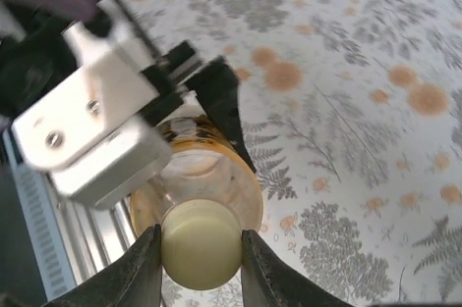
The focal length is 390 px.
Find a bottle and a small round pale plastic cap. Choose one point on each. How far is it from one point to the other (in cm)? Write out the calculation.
Bottle: pixel (213, 182), depth ~ 17.5 cm
Small round pale plastic cap: pixel (201, 253), depth ~ 13.6 cm
Gap across the image ~ 2.6 cm
Depth gap = 17.5 - 13.6 = 3.9 cm
Distance = sqrt(gap across the image**2 + depth gap**2) = sqrt(2.6**2 + 3.9**2) = 4.7 cm
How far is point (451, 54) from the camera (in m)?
0.461
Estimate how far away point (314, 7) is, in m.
0.526
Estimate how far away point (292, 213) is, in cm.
44.0
